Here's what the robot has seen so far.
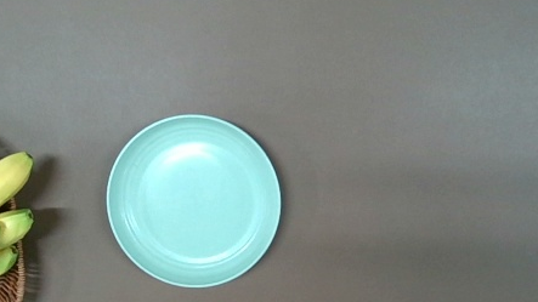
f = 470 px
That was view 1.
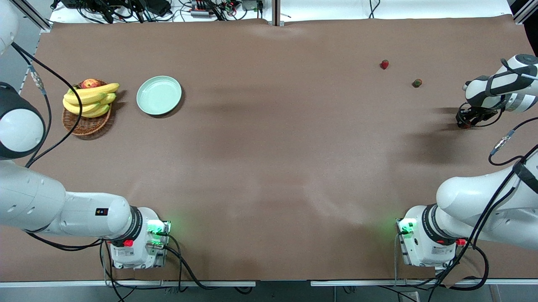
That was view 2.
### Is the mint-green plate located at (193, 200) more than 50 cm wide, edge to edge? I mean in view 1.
no

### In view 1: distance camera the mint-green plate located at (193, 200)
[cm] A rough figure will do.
56 cm or so.

